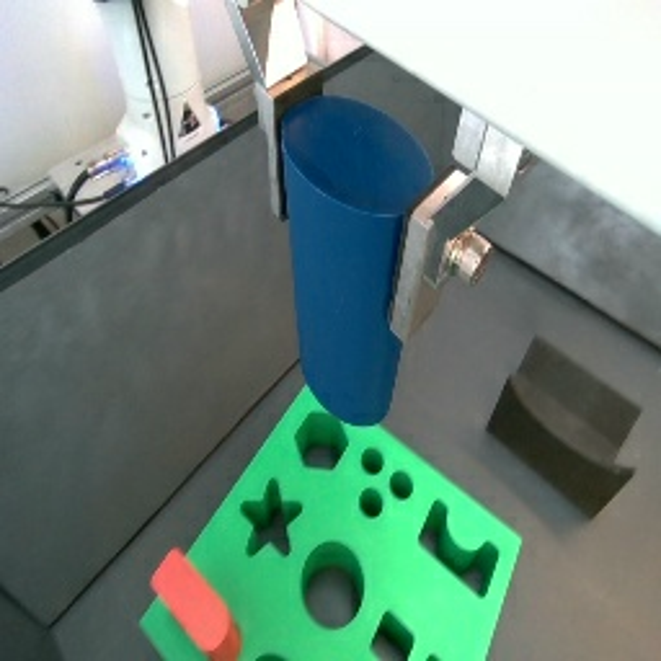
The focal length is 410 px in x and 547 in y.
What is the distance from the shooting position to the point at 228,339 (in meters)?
0.459

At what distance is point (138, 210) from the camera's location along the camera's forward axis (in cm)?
40.8

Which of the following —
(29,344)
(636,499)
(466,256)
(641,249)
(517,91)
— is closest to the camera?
(517,91)

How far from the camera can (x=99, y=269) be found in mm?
388

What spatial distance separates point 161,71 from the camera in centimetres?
53.3

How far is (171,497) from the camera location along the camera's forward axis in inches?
16.74

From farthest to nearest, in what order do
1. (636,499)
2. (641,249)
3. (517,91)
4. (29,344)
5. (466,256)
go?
(641,249) > (636,499) > (29,344) > (466,256) > (517,91)

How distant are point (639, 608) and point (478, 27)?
0.458 metres

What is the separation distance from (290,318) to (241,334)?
6.6cm

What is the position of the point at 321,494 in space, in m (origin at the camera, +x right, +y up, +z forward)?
(-0.001, -0.112, 0.373)

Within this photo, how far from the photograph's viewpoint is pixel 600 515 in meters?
0.411

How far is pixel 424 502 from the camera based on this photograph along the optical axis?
14.50 inches

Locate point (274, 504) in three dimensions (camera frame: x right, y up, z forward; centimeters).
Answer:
(-4.8, -12.8, 40.4)

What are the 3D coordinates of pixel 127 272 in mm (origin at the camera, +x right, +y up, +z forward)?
(-194, 46, 402)

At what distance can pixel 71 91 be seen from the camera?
796mm

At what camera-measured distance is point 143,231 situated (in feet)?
1.348

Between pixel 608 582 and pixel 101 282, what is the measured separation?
0.529 meters

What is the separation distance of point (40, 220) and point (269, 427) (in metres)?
0.605

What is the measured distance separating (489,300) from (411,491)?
0.277 metres

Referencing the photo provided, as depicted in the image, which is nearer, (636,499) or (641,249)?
(636,499)

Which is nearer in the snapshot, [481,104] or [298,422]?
[481,104]

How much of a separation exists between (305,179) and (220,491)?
14.27 inches

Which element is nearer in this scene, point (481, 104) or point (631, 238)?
point (481, 104)
